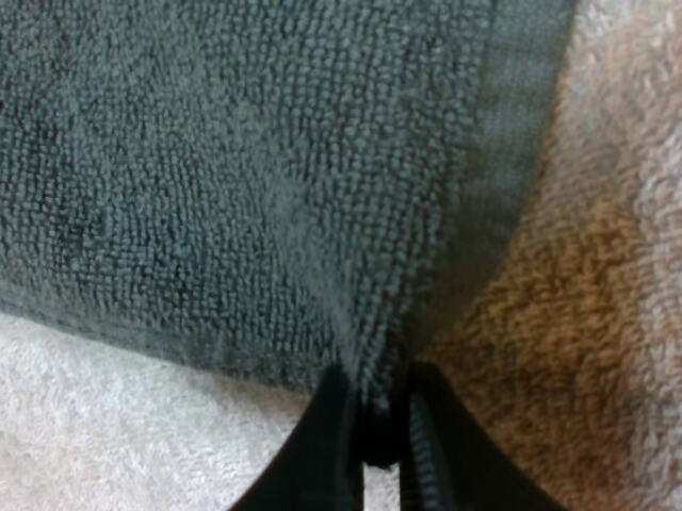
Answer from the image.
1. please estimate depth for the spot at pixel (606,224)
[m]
0.115 meters
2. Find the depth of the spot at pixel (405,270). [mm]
112 millimeters
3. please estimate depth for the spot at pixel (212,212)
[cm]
13.8 centimeters
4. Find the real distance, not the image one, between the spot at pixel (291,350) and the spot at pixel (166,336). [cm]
3.1 centimeters
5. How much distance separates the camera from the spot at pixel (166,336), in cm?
14.7 centimeters
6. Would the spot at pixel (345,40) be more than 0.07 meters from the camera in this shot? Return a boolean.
true
